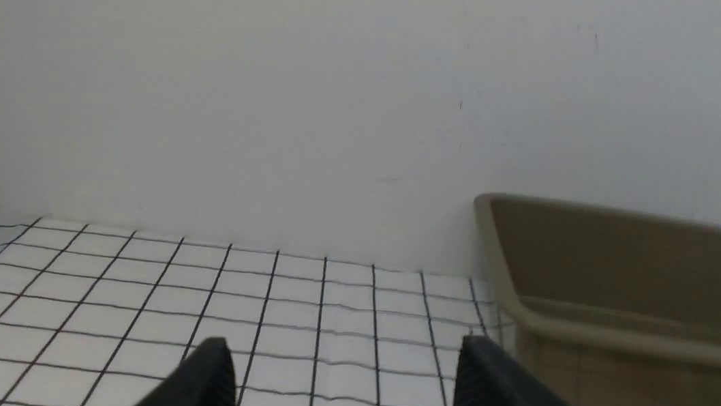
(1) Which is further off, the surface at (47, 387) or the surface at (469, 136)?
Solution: surface at (469, 136)
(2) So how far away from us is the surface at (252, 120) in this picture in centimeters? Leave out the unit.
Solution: 55.7
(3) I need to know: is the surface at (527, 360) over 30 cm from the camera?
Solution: yes
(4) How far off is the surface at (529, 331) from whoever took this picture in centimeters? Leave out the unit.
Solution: 39.5
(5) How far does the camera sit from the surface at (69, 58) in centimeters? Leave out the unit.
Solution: 53.6
